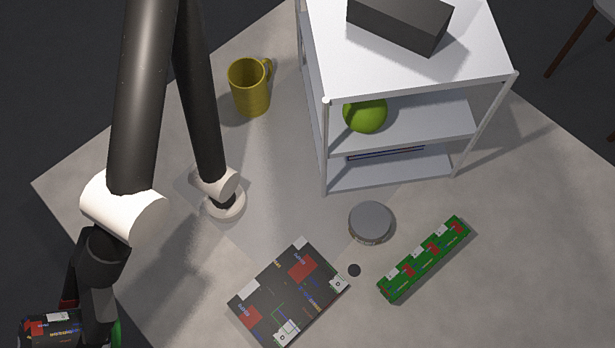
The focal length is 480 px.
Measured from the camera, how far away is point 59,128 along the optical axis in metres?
2.094

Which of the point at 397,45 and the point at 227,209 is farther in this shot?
the point at 227,209

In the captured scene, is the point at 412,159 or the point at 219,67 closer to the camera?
the point at 412,159

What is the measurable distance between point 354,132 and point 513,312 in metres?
0.448

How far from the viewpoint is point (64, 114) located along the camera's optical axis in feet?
6.964

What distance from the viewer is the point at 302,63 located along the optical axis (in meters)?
1.093

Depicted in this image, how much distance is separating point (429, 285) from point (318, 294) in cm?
21.3

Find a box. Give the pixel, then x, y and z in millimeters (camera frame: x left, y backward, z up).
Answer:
[422,259], at (-214, -893, -159)

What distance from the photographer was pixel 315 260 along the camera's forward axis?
91.6cm

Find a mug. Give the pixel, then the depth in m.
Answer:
[248,77], 1.058 m

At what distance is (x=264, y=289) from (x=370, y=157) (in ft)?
1.136

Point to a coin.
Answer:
[354,270]

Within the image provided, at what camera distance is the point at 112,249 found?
1.776ft

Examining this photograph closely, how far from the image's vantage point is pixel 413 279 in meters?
0.879

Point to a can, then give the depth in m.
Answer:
(369, 222), 0.928 m

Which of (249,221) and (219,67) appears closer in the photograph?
(249,221)

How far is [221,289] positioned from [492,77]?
604 mm

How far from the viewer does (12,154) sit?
2.047 meters

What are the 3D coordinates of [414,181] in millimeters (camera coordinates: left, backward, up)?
(-222, -996, -16)

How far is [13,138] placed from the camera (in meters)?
2.079

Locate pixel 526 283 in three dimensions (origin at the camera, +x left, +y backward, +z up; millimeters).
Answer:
(-414, -909, -208)
